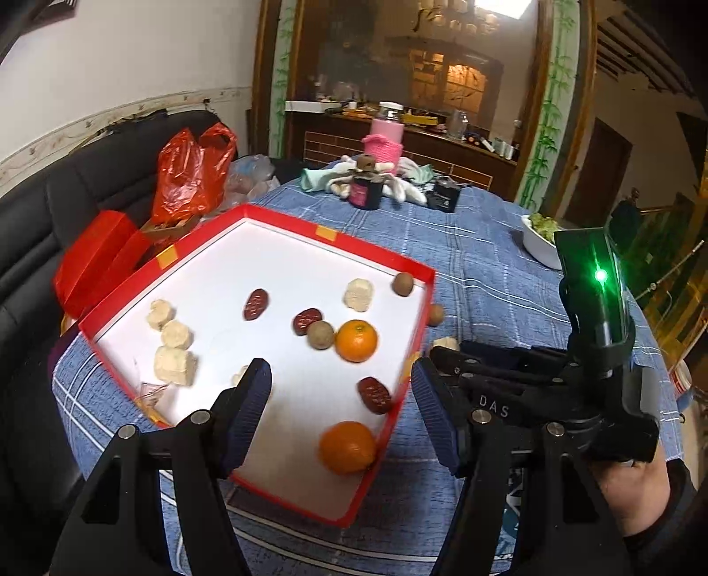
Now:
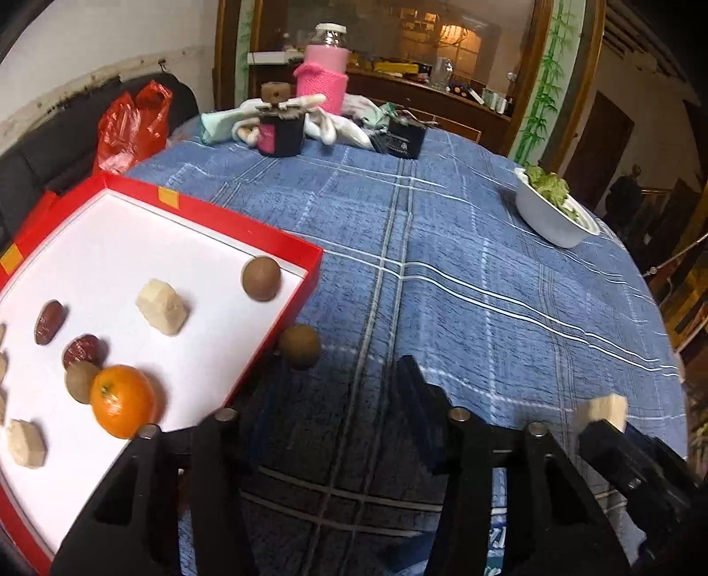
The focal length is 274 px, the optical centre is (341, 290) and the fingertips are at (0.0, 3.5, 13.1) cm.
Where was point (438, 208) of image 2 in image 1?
[475, 247]
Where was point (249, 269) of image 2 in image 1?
[398, 279]
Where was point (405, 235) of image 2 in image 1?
[461, 264]
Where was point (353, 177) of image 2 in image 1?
[420, 227]
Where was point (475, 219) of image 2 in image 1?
[497, 254]
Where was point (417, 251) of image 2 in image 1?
[469, 272]
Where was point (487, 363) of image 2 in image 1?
[513, 327]
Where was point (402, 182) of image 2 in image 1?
[450, 231]
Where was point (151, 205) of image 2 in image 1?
[303, 235]
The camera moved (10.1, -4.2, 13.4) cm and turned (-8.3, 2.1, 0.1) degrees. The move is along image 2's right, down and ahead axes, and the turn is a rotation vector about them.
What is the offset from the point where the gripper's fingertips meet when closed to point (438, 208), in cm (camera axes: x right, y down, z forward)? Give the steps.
In image 1: (475, 247)
Lens distortion: too large to triangulate
Depth by eye ≈ 25.5 cm
Right of the camera ≈ 9.9 cm
Down from the camera ≈ -8.3 cm
Offset = (right, down, depth) − fingertips = (9.9, -8.3, 25.5) − (0.0, 3.5, 13.1) = (9.9, -11.8, 12.4) cm
Would the fingertips close on that exact spot? no
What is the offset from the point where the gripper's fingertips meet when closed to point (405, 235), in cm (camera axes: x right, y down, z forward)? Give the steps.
In image 1: (461, 264)
Lens distortion: too large to triangulate
Depth by eye ≈ 21.4 cm
Right of the camera ≈ 5.3 cm
Down from the camera ≈ -4.5 cm
Offset = (right, down, depth) − fingertips = (5.3, -4.5, 21.4) − (0.0, 3.5, 13.1) = (5.3, -8.0, 8.3) cm
Would the fingertips close on that exact spot? no
